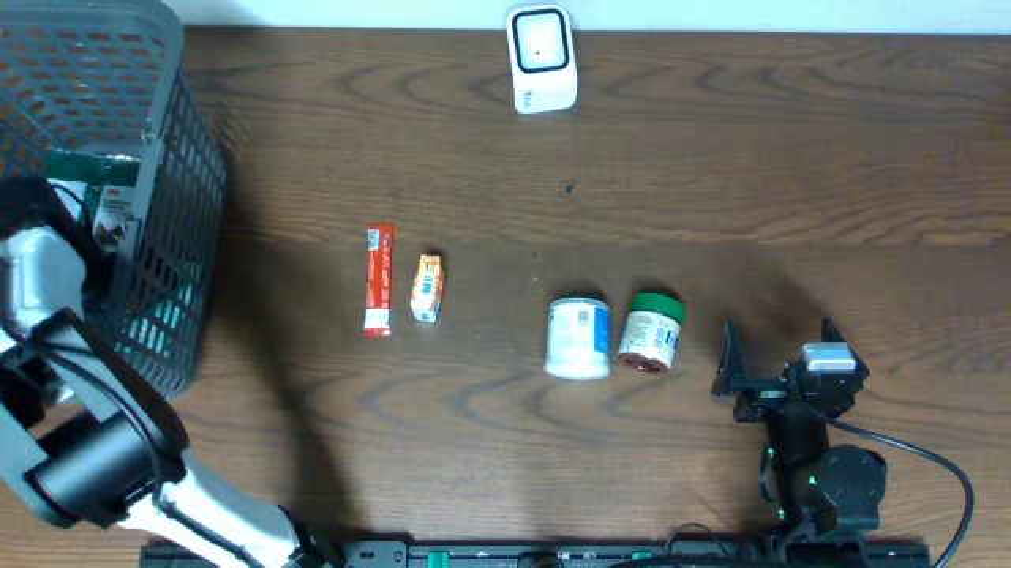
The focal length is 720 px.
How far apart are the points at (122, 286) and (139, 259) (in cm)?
5.5
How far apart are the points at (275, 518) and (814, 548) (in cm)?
49.7
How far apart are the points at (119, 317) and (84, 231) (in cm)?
14.4
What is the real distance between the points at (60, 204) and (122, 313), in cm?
13.3
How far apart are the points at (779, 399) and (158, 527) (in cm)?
55.0
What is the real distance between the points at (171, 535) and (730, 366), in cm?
51.7
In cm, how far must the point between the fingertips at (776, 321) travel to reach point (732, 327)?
5.3
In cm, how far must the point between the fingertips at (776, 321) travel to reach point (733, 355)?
7.9
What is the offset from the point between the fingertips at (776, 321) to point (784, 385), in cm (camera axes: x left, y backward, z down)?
1.7, 6.6, 5.9
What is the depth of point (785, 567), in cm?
64.1
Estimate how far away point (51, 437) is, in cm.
48.6
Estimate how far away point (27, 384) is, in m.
0.486
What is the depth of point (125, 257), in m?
0.809
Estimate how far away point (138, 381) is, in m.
0.510
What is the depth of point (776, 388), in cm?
69.7
